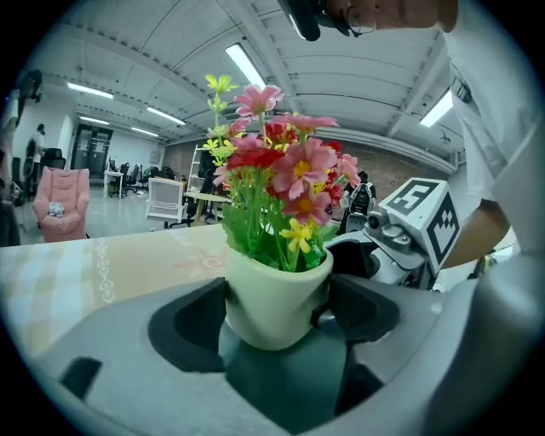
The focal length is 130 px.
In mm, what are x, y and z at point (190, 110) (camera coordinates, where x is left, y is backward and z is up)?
(2421, -2632, 2971)

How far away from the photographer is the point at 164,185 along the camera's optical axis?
125.4 centimetres

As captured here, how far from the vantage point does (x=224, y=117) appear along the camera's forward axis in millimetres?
2659

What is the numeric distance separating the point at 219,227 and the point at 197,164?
401.9cm

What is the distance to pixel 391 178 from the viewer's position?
6.976ft

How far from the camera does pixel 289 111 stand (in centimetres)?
242.3

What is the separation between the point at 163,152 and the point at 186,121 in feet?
8.67

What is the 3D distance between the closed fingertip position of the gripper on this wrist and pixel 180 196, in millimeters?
1805

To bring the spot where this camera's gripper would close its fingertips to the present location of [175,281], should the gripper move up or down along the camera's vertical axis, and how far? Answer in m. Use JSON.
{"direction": "down", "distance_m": 0.032}

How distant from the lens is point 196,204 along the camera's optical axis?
195.9 cm

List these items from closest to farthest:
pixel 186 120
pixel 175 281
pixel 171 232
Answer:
pixel 175 281
pixel 171 232
pixel 186 120

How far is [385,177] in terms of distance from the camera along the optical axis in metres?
2.17

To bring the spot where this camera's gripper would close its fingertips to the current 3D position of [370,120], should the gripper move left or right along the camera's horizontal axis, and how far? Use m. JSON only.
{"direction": "right", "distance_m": 1.880}

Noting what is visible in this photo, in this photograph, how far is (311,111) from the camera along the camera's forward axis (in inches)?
87.21

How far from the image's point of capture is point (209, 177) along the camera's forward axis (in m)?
2.04

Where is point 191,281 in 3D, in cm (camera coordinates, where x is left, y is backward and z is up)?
(11.1, -14.0, -8.8)

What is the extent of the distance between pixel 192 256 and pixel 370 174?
123.30 inches

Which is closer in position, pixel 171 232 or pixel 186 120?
pixel 171 232

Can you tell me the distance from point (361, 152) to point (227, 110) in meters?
3.31

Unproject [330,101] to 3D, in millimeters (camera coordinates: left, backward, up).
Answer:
(-998, -1779, 2061)

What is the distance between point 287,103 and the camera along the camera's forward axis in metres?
2.15

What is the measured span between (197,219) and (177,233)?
1537 millimetres

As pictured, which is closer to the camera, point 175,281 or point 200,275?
point 175,281

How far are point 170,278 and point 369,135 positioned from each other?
309.7cm

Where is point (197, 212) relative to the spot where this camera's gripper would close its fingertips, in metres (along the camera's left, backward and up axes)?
(1.036, -1.437, 0.086)

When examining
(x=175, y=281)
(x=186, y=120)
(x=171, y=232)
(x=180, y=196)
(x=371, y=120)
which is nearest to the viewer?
(x=175, y=281)

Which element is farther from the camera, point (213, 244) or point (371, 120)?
point (371, 120)
